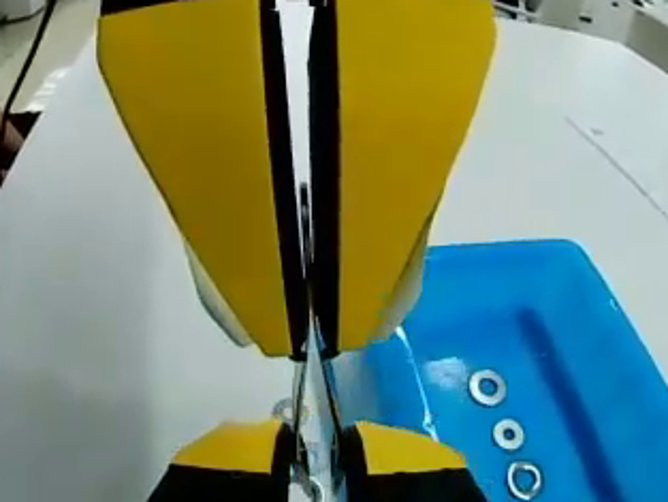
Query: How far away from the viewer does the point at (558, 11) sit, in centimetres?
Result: ~307.2 centimeters.
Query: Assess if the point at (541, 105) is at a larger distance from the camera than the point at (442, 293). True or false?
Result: True.
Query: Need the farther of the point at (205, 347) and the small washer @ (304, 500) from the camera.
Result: The point at (205, 347).
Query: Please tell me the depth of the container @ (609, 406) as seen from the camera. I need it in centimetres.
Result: ~18.3 centimeters.
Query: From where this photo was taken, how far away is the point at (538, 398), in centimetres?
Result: ~20.5 centimeters.
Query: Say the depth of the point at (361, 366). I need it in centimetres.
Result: ~21.2 centimeters.
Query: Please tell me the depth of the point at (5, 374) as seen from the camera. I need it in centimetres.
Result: ~17.9 centimeters.
